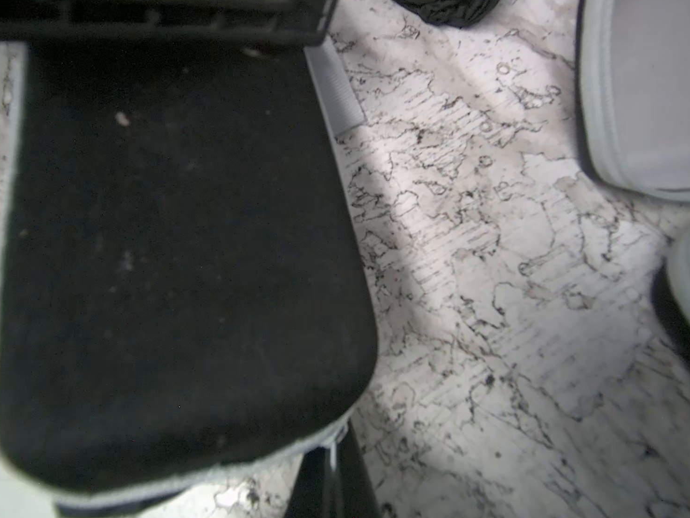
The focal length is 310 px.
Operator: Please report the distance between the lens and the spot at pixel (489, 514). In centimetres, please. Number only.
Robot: 9.5
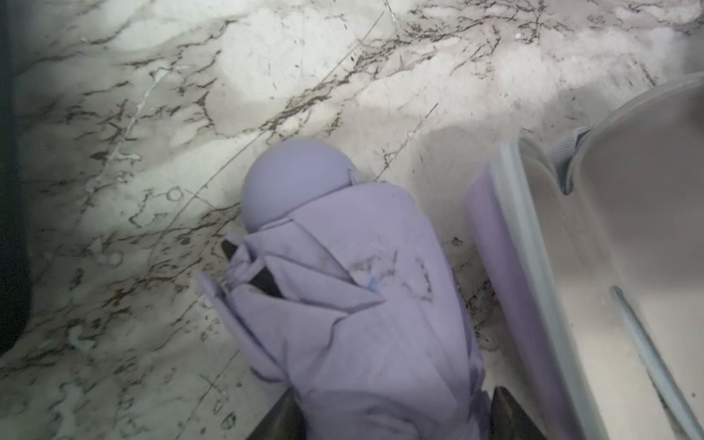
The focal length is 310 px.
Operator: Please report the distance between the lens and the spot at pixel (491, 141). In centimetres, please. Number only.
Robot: 14.1
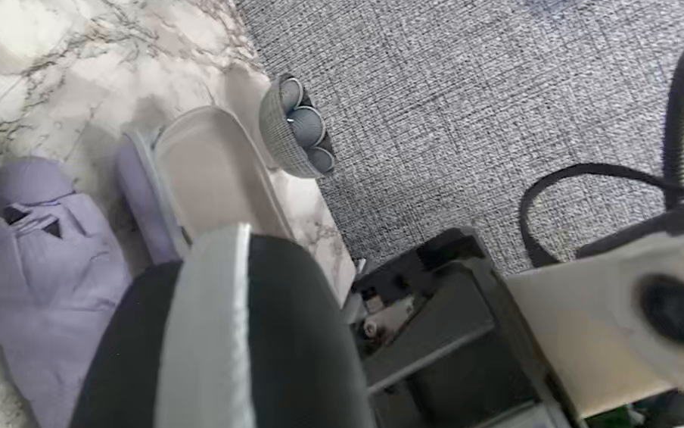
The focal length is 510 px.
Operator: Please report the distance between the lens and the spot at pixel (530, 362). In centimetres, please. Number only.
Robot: 19.4
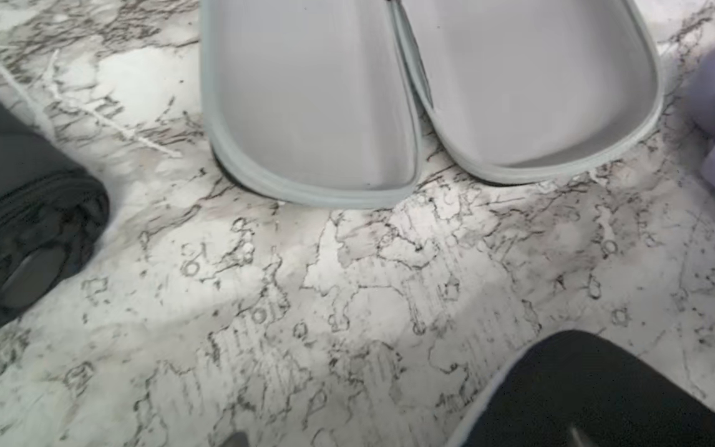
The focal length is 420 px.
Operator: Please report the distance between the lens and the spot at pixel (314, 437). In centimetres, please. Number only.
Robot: 13.7
